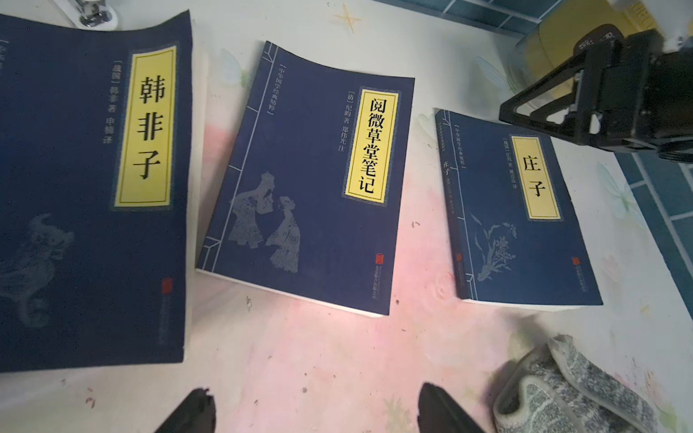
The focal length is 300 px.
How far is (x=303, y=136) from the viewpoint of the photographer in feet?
0.73

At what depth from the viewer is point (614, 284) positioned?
0.40 m

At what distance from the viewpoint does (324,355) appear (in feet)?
0.65

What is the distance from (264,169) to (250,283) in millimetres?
72

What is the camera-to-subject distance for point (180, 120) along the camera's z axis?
0.519 ft

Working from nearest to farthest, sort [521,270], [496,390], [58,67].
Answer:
[58,67], [496,390], [521,270]

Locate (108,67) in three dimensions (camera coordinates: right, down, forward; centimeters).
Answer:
(-13.9, -8.1, 16.3)

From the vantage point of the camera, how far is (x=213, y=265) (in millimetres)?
170

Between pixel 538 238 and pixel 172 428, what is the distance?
327mm

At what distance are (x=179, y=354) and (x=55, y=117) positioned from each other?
13.8cm

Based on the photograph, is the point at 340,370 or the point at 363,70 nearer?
the point at 340,370

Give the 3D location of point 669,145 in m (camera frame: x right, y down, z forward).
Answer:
(0.228, -0.047, 0.241)

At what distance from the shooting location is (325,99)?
0.783ft

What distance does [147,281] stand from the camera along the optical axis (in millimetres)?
142

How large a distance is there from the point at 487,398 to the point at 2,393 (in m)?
0.31

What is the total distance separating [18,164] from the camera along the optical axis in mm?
138

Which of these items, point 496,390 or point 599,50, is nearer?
point 599,50

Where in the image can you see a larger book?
(49, 195)

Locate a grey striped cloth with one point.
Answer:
[570, 413]
